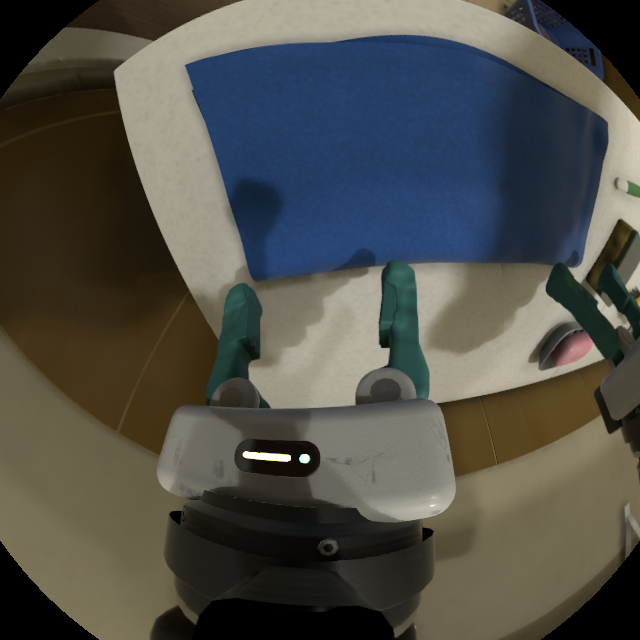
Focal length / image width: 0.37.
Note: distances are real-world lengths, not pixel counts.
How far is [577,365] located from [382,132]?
0.58 meters

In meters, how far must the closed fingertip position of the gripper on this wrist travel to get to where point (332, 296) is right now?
0.07

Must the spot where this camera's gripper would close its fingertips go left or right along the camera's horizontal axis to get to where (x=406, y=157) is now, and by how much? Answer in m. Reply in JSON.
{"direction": "right", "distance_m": 0.049}

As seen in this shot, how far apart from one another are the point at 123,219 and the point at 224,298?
0.18 m

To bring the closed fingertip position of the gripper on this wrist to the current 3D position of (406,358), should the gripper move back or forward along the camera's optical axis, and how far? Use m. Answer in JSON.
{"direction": "back", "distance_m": 0.050}

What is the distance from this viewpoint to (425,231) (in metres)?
0.13

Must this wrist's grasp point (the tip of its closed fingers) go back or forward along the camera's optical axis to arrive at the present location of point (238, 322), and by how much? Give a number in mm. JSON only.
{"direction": "back", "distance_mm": 20}

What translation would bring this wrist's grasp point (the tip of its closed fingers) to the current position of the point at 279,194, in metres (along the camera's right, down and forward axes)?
(-0.022, -0.056, 0.000)

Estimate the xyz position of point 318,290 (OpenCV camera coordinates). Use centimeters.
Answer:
(-0.1, -2.3, 18.3)

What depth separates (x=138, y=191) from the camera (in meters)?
0.21

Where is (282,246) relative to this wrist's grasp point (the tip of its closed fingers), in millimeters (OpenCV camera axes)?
(-23, -31, 23)

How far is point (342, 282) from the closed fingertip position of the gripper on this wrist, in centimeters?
5.9

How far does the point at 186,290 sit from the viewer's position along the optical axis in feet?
1.08

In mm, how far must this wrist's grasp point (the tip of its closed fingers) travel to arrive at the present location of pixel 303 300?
70

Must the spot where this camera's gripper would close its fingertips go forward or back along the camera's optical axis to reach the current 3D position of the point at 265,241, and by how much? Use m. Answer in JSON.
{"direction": "forward", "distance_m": 0.021}

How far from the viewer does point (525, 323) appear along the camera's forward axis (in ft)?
0.65

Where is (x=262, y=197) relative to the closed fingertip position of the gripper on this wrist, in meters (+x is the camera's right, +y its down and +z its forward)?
(-0.033, -0.056, 0.001)

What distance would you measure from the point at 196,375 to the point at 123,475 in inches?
8.07

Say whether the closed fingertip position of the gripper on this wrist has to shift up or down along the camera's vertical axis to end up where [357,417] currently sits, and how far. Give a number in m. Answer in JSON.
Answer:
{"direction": "down", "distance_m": 0.037}

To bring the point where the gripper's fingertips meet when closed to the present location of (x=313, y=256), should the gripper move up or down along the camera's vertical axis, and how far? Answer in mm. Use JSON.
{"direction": "up", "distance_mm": 24}
